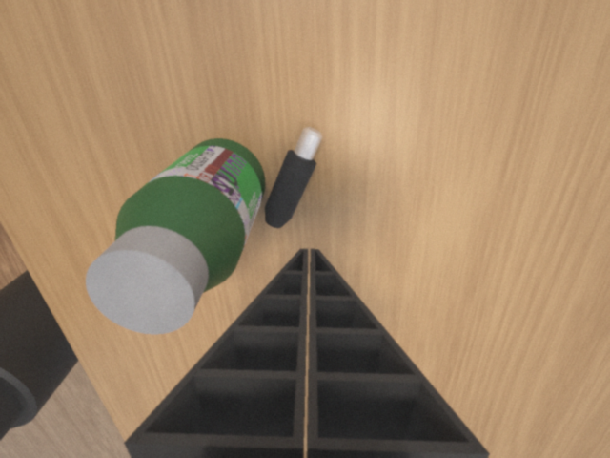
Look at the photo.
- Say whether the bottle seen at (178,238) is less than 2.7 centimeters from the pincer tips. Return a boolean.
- False
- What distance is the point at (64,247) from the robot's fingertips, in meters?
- About 0.155 meters.
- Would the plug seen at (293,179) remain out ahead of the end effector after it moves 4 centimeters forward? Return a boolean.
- False
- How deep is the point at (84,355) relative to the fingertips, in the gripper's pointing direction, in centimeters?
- About 4.2 centimeters.
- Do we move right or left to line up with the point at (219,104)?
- Left.
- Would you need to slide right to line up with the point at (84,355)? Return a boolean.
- False
